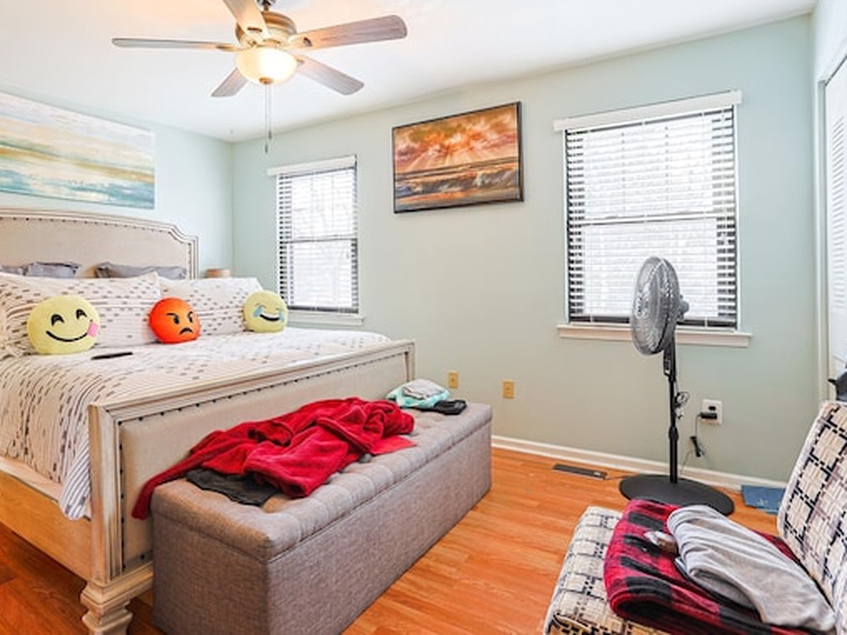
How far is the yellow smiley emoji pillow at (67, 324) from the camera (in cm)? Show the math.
Opposite edges: (26, 324), (99, 324)
Real size: about 33.3 cm
Size in pixels = 99 - 26 = 73 px
Focal length: about 530 px
Depth = focal length * real size / size in pixels = 530 * 33.3 / 73 = 241.8 cm
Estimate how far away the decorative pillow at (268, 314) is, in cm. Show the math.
Opposite edges: (242, 311), (287, 311)
Real size: about 29.0 cm
Size in pixels = 287 - 242 = 45 px
Depth = focal length * real size / size in pixels = 530 * 29.0 / 45 = 341.6 cm
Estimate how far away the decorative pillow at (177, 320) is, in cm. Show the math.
Opposite edges: (147, 320), (199, 321)
Real size: about 29.0 cm
Size in pixels = sqrt((199 - 147)^2 + (321 - 320)^2) = 52 px
Depth = focal length * real size / size in pixels = 530 * 29.0 / 52 = 295.6 cm
